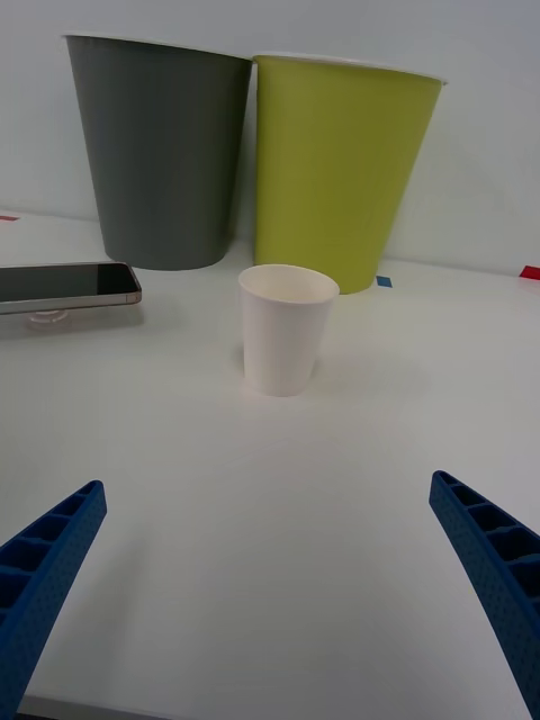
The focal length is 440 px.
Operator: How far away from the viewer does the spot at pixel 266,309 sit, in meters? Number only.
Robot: 0.289
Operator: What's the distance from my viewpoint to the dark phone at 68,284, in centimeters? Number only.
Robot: 38.0
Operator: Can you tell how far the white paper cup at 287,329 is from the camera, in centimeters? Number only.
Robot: 29.5
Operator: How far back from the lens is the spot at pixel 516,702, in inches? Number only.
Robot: 7.0
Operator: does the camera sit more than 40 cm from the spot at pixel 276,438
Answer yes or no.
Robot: No
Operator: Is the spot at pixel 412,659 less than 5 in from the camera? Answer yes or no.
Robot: No
